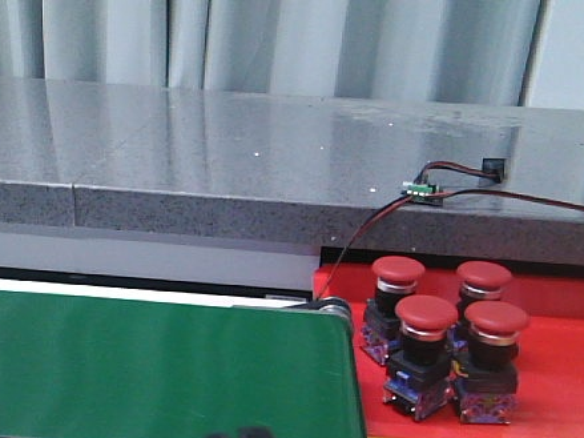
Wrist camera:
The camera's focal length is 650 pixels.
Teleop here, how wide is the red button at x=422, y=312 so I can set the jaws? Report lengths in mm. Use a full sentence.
The estimated width of the red button at x=422, y=312 is 36 millimetres.
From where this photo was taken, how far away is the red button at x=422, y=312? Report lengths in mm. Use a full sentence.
Judging by eye, the red button at x=422, y=312 is 409 millimetres from the camera.
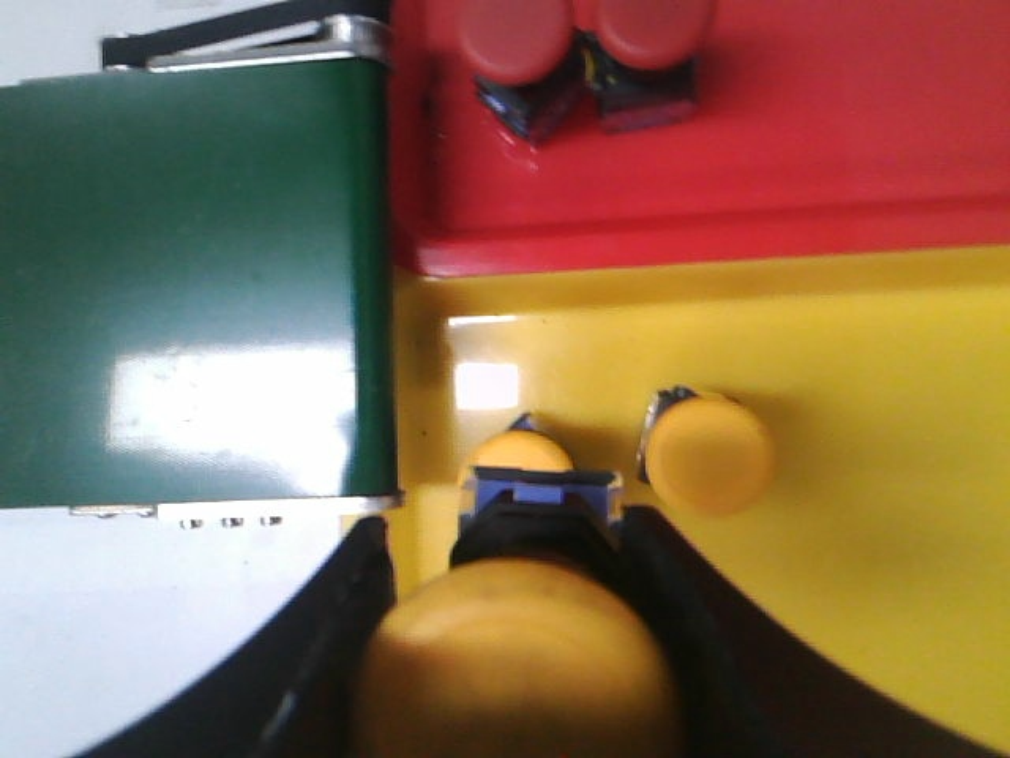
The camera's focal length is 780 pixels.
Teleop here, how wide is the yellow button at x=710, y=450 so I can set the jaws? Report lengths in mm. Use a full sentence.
The estimated width of the yellow button at x=710, y=450 is 37 millimetres.
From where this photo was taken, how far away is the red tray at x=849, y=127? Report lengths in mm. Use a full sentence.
Judging by eye, the red tray at x=849, y=127 is 306 millimetres from the camera.
